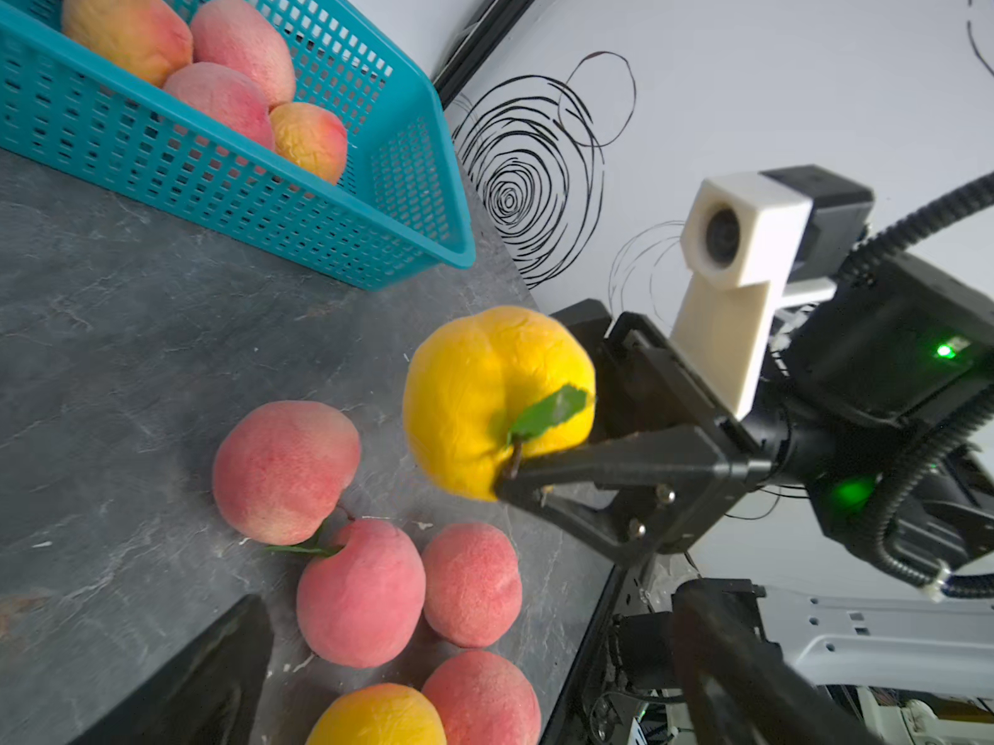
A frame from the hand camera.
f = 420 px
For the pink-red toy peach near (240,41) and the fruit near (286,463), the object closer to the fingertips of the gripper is the fruit.
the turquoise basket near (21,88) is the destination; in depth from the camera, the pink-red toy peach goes closer
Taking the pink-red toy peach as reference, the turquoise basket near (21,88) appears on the left side in the photo.
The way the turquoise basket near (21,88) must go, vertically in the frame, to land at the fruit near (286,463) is down.
